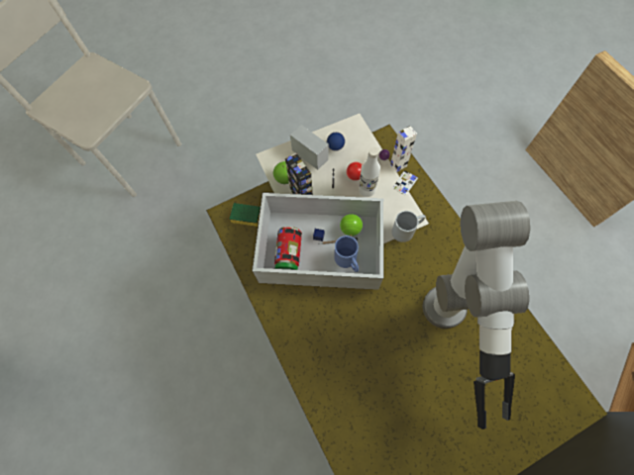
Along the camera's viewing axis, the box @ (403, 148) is 135 cm out.
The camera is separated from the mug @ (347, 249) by 137 cm.
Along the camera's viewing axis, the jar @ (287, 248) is 129 cm out.
